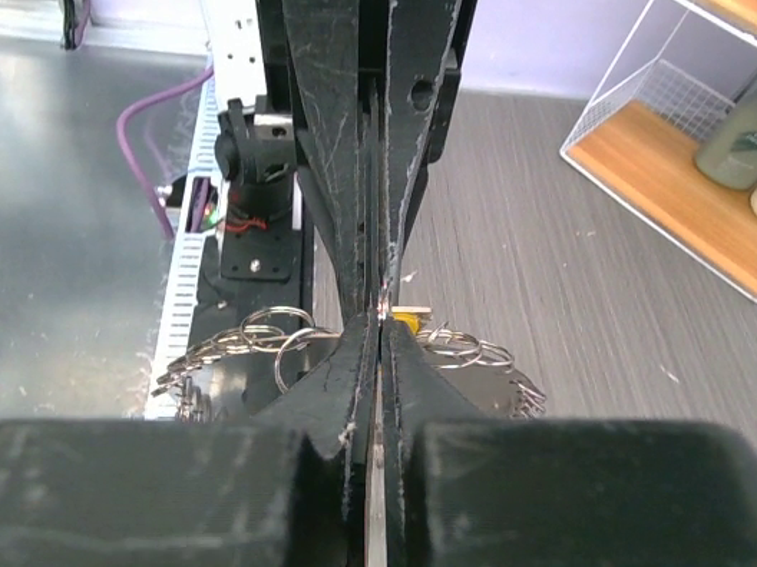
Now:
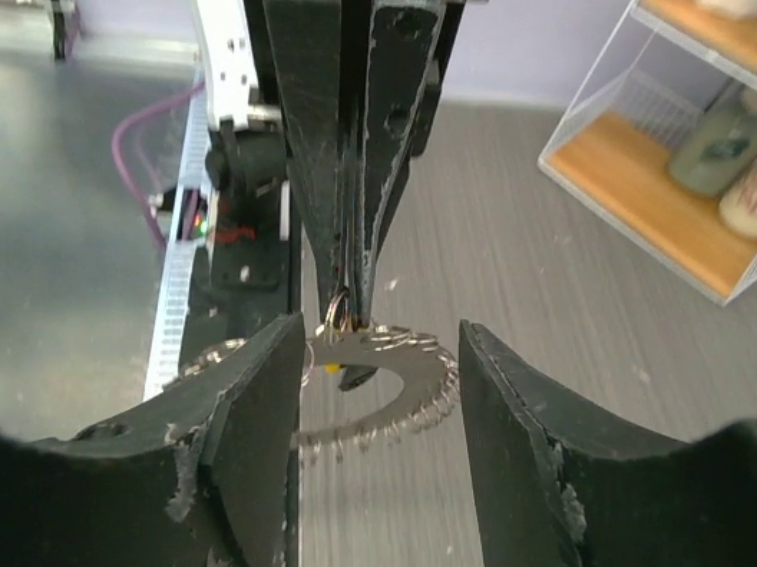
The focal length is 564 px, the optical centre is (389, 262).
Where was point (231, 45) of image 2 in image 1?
[239, 24]
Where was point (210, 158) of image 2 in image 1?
[218, 144]
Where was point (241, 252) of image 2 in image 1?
[252, 243]
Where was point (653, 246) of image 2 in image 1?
[680, 241]
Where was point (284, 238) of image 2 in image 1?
[296, 228]
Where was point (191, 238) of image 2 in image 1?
[200, 229]
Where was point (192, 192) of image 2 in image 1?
[202, 183]
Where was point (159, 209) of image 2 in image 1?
[168, 200]
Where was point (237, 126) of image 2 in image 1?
[245, 109]
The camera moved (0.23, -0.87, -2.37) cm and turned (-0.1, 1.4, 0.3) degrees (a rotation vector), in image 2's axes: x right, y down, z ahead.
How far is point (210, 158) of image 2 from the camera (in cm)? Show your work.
Match in image 1: (218, 144)
Lens distortion: small
With the camera's turn undone = (218, 144) rotated by (0.1, -1.4, -0.3) degrees = (202, 143)
Disparity in y = 143 − 158 = -15 px
Pixels from centre = 143 − 262 = -119 px
Depth = (focal length × move down − pixels from centre × move ahead) ÷ disparity = (564 × (-0.87) − (-119) × (-2.37)) ÷ (-15) = (-490.68 − 282.03) ÷ (-15) = -772.71 ÷ (-15) = 51.5 cm
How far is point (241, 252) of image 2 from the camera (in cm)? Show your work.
Match in image 1: (252, 243)
Lens distortion: small
With the camera's turn undone = (252, 243) rotated by (0.1, -1.4, -0.3) degrees = (237, 243)
Disparity in y = 243 − 252 = -9 px, too small to triangulate
Estimated depth ≈ 59.6 cm
